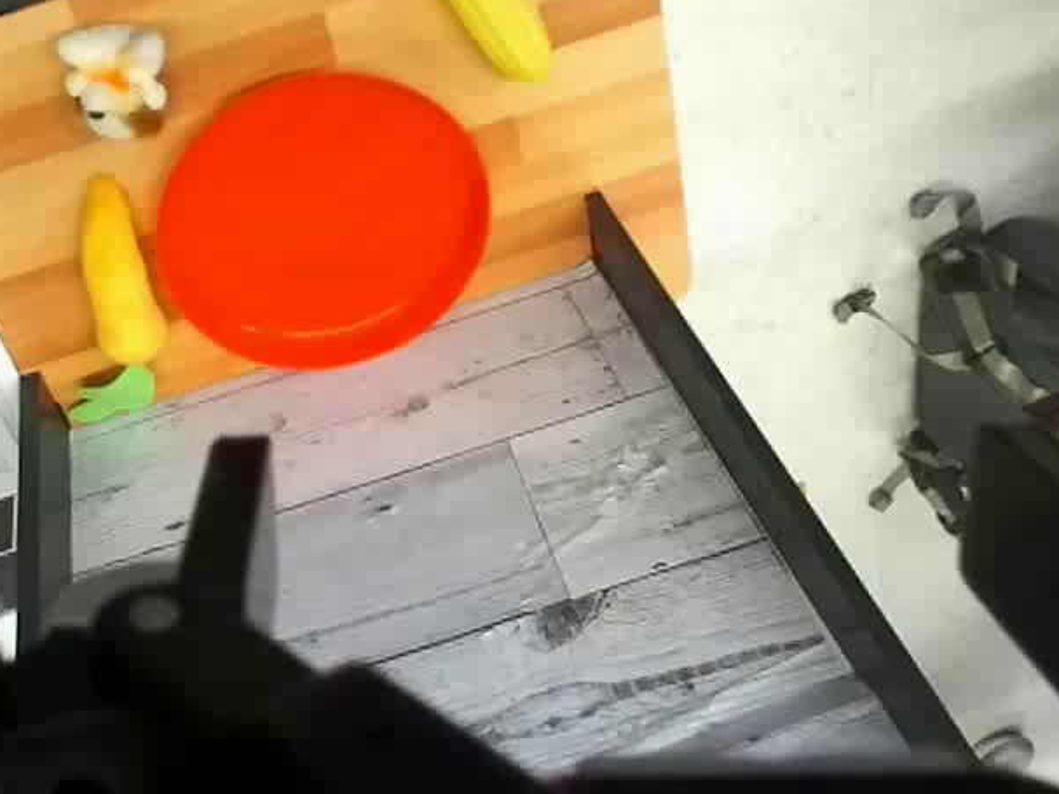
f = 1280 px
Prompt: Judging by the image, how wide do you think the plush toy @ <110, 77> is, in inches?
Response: 1.9

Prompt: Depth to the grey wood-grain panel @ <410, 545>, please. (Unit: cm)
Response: 61.7

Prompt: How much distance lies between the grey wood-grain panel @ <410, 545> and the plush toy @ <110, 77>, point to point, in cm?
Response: 26.6

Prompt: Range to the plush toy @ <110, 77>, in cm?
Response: 60.9

